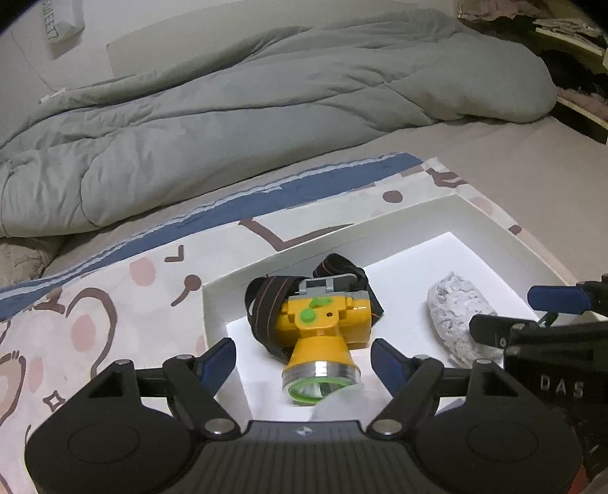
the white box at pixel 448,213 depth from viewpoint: 0.276 m
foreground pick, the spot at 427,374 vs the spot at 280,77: The spot at 427,374
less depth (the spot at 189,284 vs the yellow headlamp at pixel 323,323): The yellow headlamp at pixel 323,323
